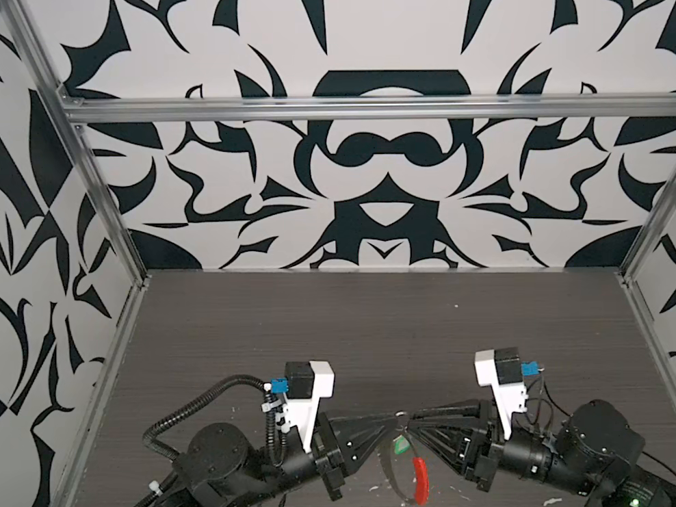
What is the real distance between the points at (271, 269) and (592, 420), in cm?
91.3
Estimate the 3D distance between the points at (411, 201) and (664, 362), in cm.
65.1
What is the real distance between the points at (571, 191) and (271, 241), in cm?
67.5
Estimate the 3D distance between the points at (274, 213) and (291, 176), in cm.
9.8
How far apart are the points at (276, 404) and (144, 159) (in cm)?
74.6
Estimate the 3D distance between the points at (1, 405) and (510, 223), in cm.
103.9
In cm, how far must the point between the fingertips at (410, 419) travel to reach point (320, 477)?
12.6
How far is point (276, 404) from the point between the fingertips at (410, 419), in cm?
16.2
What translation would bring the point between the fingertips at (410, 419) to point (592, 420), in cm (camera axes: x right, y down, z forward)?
16.8, -1.7, -9.7
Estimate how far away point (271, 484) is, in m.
0.546
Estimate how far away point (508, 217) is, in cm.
117.5
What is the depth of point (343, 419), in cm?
57.3
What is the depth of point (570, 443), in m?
0.506
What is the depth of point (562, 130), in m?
1.011
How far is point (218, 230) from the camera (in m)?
1.175
